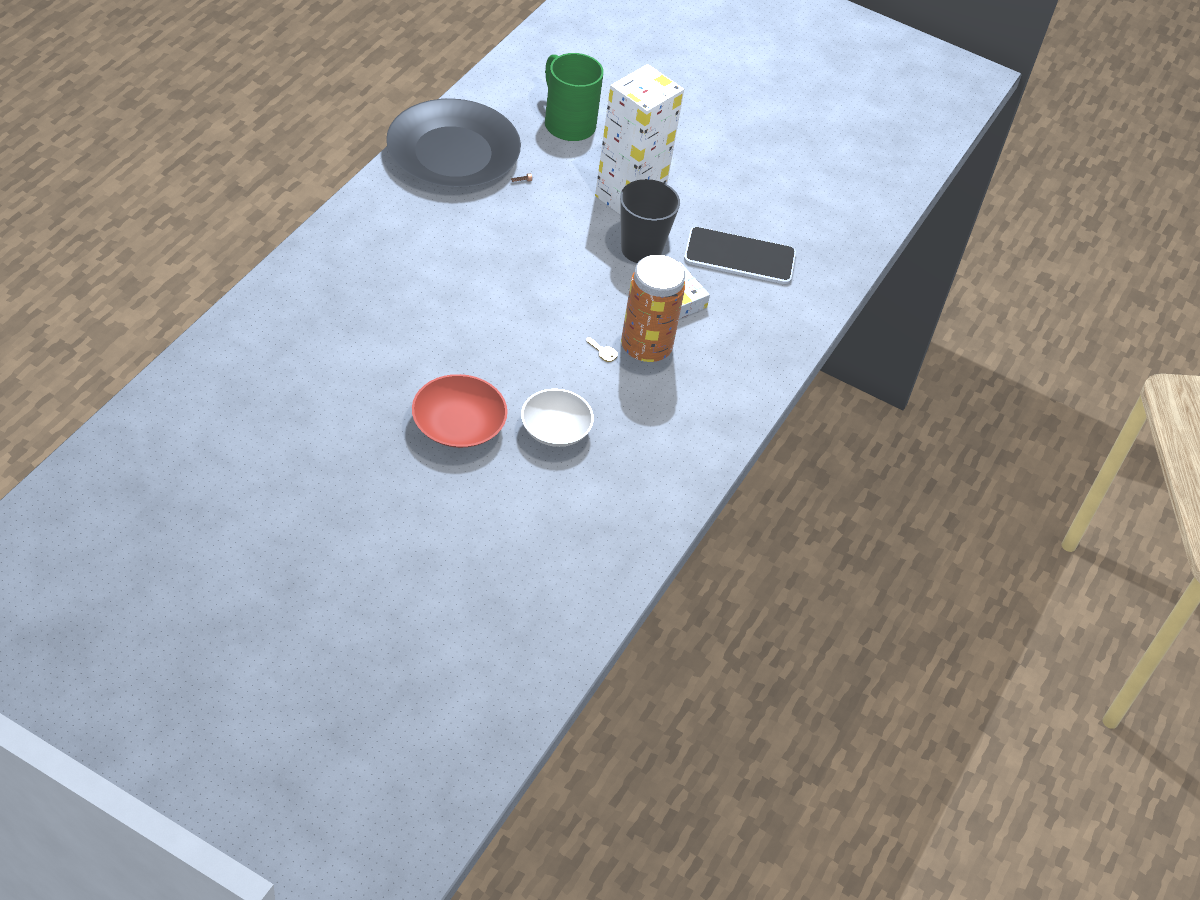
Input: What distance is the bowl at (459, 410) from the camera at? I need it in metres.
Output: 2.15 meters.
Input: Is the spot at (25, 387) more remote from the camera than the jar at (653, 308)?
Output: Yes.
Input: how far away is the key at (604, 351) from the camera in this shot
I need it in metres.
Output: 2.24 meters.
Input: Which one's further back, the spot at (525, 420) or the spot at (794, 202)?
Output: The spot at (794, 202).
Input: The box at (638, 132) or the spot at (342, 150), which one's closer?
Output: The box at (638, 132).
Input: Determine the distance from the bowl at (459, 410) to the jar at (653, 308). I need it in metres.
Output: 0.28 meters.
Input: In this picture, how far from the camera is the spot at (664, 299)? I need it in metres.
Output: 2.15 meters.
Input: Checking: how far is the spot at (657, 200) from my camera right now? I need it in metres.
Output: 2.35 meters.
